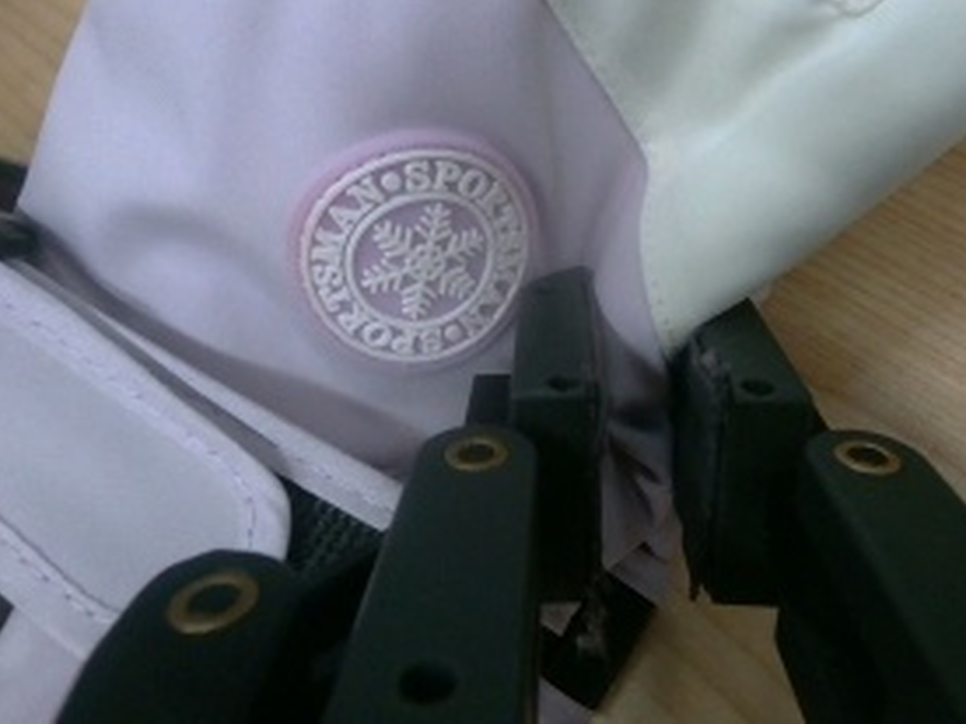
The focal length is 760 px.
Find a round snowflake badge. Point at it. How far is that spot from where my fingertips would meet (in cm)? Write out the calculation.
Where the fingertips would meet: pixel (611, 347), depth ≈ 11.2 cm
Round snowflake badge: pixel (414, 236), depth ≈ 8.3 cm
Forward = object depth - fingertip depth = 8.3 - 11.2 = -2.9 cm
Right of the fingertips ≈ -2.4 cm
Down from the fingertips ≈ -1.4 cm
Total distance = √(forward² + right² + down²) = √((-2.9)² + (-2.4)² + (-1.4)²) = 4.0 cm
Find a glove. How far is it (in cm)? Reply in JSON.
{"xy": [421, 92], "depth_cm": 7.9}
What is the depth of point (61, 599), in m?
0.074
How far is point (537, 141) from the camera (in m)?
0.085
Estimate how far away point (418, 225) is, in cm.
8.2
